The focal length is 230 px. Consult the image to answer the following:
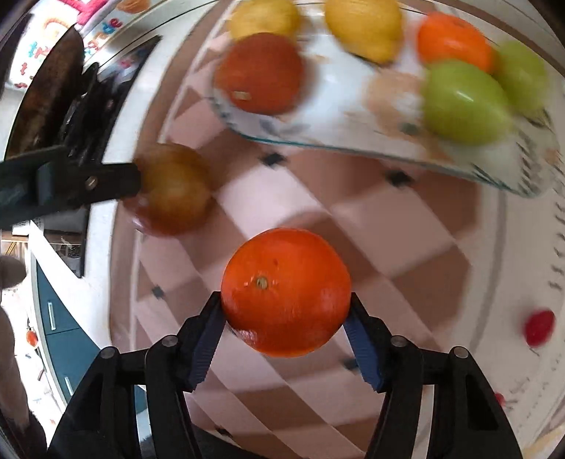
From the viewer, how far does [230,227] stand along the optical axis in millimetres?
154

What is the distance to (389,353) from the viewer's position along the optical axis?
64 mm

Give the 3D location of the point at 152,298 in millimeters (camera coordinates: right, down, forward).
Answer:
(-116, 60, 173)

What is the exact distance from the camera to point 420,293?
114 millimetres

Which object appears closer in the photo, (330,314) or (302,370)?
(330,314)

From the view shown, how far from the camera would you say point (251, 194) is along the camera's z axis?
5.94 inches

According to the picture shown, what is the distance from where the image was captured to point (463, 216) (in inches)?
4.28

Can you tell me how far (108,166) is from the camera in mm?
83

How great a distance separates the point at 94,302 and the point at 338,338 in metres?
0.296

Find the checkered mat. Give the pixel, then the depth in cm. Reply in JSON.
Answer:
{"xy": [395, 227], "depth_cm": 12.2}

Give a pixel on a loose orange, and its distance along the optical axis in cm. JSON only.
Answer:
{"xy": [285, 293], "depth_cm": 8.5}

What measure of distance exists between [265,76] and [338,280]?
4.23 inches

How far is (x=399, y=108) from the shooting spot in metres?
0.118

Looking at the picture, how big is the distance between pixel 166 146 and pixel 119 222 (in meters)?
0.127

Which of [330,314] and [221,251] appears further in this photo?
[221,251]

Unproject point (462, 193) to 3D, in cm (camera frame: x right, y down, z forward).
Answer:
(11.4, -2.4, 11.0)

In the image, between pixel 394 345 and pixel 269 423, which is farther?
pixel 269 423

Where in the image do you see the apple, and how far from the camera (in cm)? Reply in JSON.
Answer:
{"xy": [175, 188], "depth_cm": 12.0}

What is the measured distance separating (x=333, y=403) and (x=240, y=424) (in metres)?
0.087

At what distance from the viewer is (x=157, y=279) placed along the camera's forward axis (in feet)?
0.564
